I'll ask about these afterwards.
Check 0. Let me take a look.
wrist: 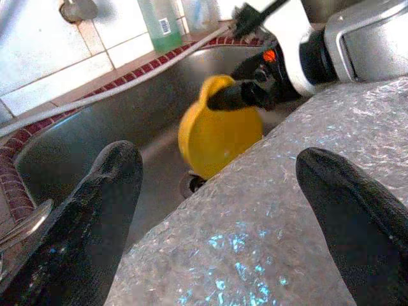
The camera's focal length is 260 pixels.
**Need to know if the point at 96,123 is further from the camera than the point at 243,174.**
Yes

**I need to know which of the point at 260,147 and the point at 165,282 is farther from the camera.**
The point at 260,147

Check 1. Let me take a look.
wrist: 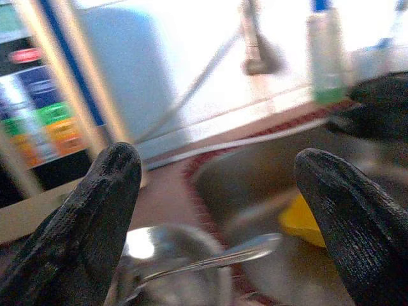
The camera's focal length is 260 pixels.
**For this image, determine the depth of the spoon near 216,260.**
About 8 inches

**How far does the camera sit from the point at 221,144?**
About 18 inches

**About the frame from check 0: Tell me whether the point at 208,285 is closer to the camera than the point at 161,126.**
Yes

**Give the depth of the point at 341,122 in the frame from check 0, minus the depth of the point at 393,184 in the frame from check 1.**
-13 inches

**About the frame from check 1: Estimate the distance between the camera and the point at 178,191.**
About 14 inches

